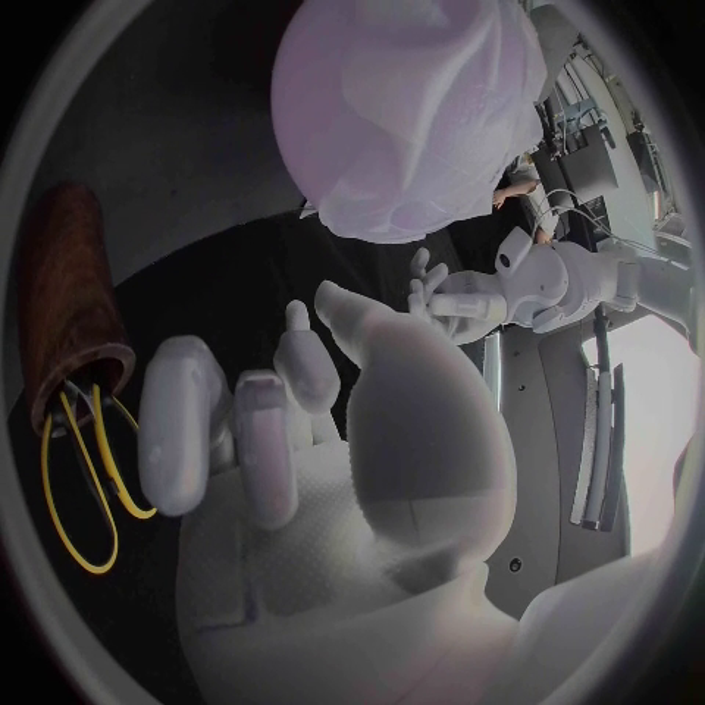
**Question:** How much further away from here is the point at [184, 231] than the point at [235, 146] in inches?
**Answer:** 1.2

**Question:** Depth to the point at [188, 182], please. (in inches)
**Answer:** 4.7

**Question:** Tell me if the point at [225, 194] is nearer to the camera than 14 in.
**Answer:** yes

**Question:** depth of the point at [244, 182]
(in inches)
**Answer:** 6.8

